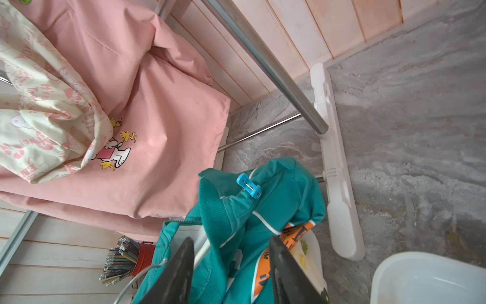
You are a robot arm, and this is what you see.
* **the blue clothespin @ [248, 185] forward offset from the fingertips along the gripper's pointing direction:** 88 millimeters
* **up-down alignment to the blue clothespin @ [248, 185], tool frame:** 28 millimeters down
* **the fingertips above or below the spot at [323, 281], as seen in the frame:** above
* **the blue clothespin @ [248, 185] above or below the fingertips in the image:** above
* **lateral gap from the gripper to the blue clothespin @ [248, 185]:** 16 millimeters right
